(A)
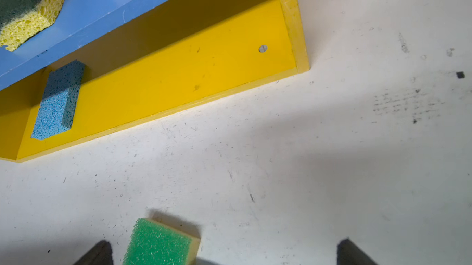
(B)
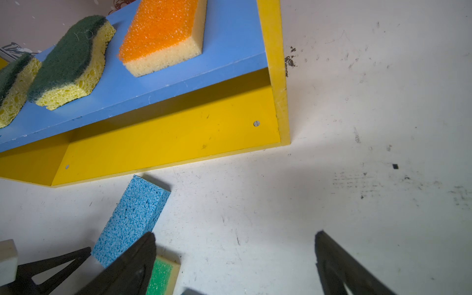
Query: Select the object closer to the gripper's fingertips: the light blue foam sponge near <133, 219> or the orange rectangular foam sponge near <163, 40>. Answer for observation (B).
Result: orange rectangular foam sponge
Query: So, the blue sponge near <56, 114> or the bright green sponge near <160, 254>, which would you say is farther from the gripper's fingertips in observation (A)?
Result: blue sponge
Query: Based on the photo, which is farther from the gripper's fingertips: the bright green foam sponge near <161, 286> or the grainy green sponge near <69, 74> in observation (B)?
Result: grainy green sponge
